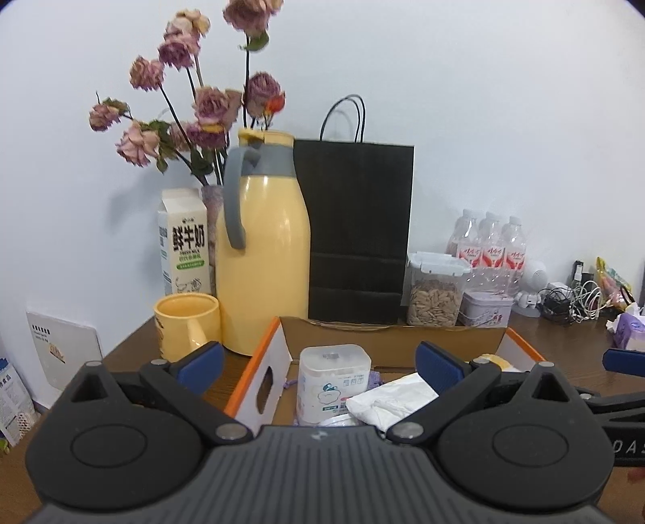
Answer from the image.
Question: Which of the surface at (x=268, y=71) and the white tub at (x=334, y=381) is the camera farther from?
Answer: the surface at (x=268, y=71)

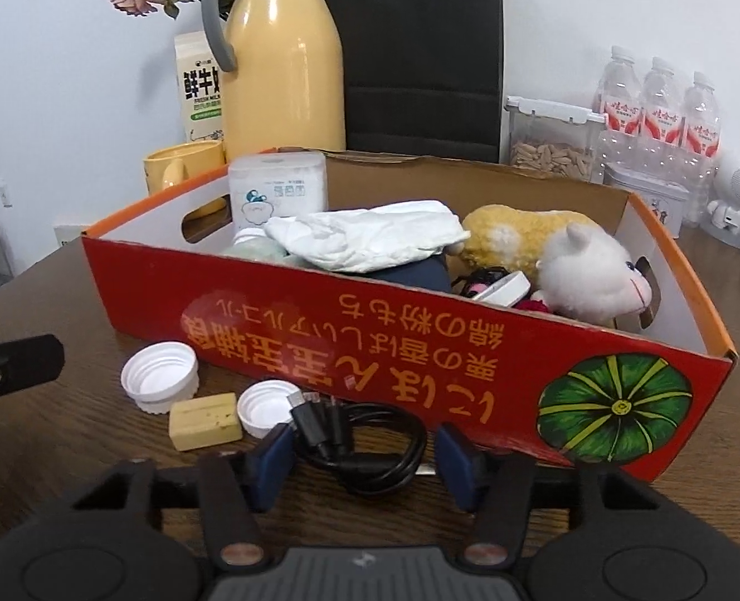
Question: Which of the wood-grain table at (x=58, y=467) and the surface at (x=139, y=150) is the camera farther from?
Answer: the surface at (x=139, y=150)

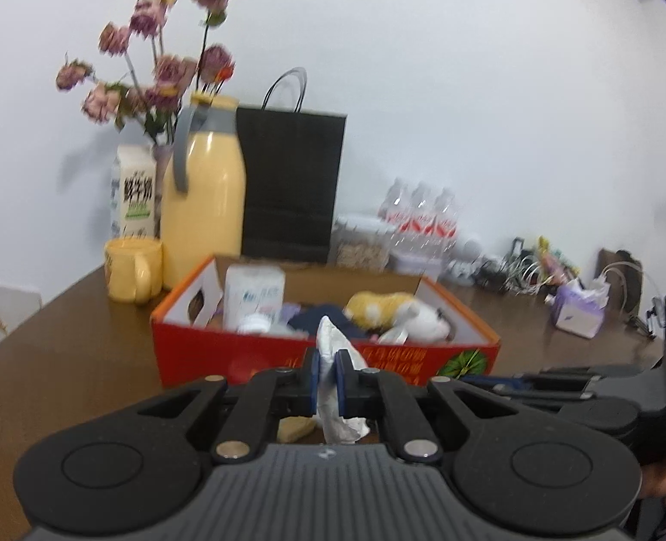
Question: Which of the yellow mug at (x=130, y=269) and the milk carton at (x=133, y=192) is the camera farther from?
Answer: the milk carton

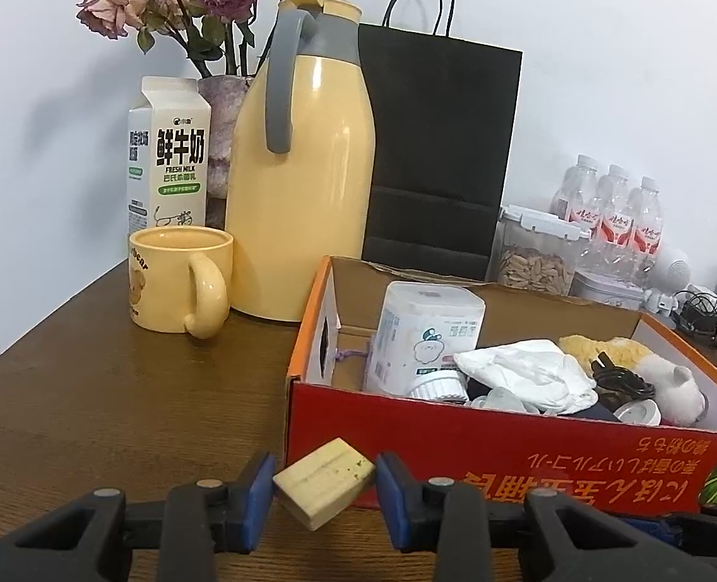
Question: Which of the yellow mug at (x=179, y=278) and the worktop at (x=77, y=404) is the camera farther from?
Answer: the yellow mug

